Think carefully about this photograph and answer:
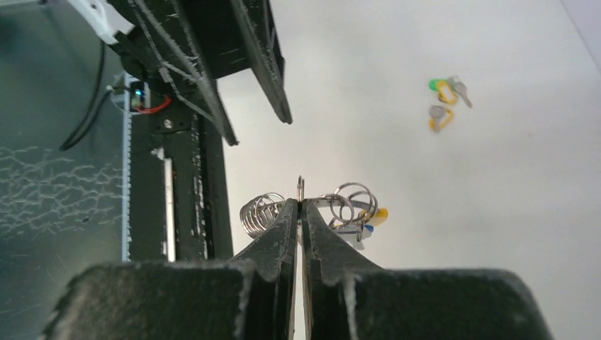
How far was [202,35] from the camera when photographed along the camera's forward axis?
7.53 inches

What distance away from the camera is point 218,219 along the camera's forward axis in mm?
487

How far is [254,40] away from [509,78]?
574 millimetres

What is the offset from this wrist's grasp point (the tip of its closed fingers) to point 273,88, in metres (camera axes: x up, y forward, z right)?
(0.059, 0.008, -0.013)

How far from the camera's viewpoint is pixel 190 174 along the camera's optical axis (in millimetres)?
504

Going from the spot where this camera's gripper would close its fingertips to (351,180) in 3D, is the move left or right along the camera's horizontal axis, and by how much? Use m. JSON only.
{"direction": "right", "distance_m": 0.080}

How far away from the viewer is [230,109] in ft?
1.78

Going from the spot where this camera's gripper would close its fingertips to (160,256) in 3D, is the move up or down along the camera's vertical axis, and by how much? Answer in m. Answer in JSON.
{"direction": "down", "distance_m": 0.114}

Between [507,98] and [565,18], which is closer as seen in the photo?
[507,98]

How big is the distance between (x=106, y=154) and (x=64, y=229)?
0.438 feet

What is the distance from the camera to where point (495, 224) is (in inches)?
18.62

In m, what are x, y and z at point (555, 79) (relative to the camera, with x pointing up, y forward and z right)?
(0.166, 0.552, 0.463)

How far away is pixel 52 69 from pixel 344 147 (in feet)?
1.86

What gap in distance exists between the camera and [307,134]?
1.725 ft

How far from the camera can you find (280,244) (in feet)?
0.30

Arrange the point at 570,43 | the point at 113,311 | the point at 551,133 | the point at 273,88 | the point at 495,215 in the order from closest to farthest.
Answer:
the point at 113,311
the point at 273,88
the point at 495,215
the point at 551,133
the point at 570,43

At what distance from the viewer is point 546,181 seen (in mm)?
493

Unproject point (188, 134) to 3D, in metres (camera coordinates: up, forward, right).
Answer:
(0.061, 0.525, -0.197)

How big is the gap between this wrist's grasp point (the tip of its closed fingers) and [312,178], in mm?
352

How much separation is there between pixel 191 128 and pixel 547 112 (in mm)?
627

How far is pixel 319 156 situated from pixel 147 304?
0.49m

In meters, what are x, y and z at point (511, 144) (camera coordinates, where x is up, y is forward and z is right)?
(0.045, 0.515, 0.355)

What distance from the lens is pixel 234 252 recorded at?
468 mm

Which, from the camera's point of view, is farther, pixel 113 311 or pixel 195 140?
pixel 195 140

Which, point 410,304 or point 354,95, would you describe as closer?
point 410,304

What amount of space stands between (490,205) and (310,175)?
0.29 metres

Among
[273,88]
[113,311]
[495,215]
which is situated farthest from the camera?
[495,215]
